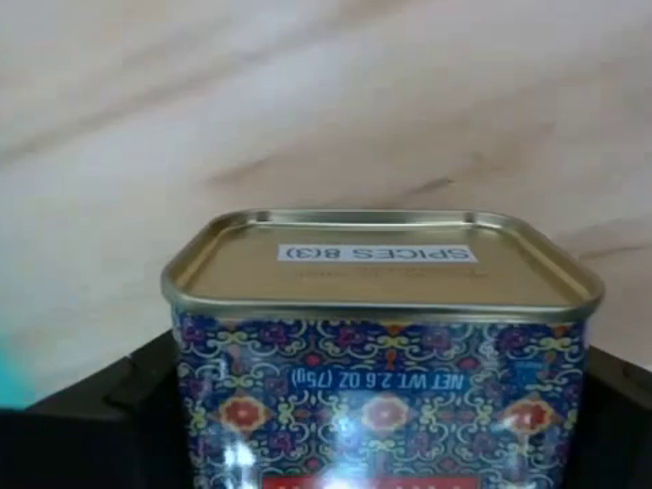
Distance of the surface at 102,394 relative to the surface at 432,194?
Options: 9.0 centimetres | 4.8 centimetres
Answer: 9.0 centimetres
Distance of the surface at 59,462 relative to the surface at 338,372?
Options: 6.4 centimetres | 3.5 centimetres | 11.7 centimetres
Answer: 3.5 centimetres
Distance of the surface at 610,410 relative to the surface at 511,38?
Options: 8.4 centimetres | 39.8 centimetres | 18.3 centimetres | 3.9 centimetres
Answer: 8.4 centimetres
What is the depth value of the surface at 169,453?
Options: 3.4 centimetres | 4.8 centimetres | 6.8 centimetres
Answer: 6.8 centimetres
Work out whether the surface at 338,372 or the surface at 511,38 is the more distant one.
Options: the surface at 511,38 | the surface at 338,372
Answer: the surface at 511,38
